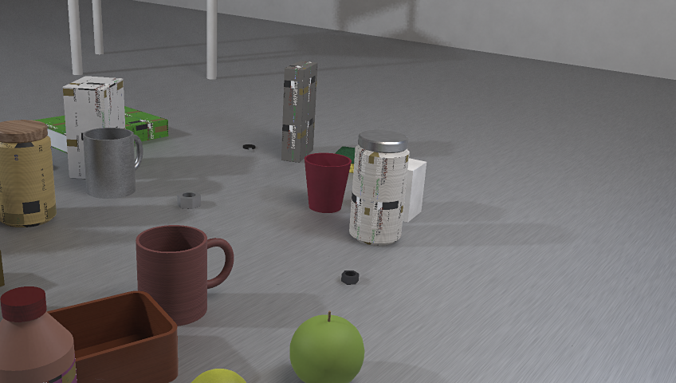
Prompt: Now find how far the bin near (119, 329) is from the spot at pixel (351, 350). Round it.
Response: distance from the spot at pixel (351, 350) to the bin near (119, 329) is roughly 0.25 m

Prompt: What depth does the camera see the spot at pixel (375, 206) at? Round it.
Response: The picture puts the spot at pixel (375, 206) at a depth of 0.94 m.

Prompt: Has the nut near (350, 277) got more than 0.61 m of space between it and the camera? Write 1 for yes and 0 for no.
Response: 1

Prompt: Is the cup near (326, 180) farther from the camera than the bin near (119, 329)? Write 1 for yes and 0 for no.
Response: 1

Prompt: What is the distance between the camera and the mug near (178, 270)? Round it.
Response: The depth of the mug near (178, 270) is 0.71 m.

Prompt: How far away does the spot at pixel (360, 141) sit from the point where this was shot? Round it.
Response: By my estimate, the spot at pixel (360, 141) is 0.93 m from the camera.

